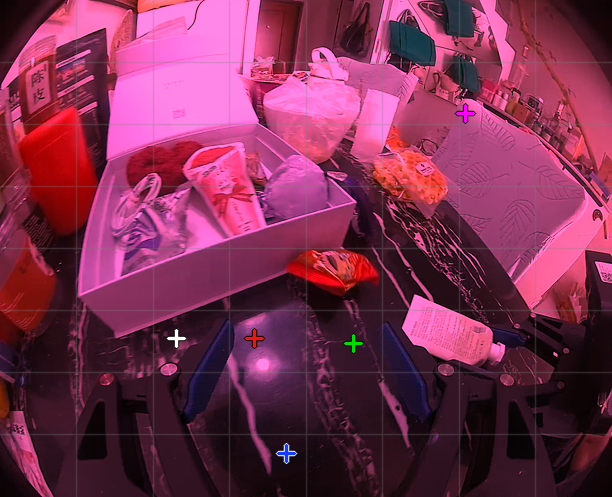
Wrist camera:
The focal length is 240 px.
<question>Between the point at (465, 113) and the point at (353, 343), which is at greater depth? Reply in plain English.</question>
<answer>Of the point at (465, 113) and the point at (353, 343), the one farther from the camera is the point at (465, 113).</answer>
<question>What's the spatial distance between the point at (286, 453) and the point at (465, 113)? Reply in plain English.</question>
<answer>The real-world distance between the point at (286, 453) and the point at (465, 113) is approximately 75.9 centimetres.</answer>
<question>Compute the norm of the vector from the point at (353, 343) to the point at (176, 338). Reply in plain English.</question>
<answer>The estimated distance from the point at (176, 338) to the point at (353, 343) is 13.4 centimetres.</answer>
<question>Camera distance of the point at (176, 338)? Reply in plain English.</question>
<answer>The estimated depth of the point at (176, 338) from the camera is 15.0 centimetres.</answer>
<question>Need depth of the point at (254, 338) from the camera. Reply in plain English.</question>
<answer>The distance between the lens and the point at (254, 338) is 16.1 centimetres.</answer>
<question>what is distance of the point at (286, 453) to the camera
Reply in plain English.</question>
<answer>Measured from the camera, the point at (286, 453) is 11.0 centimetres away.</answer>
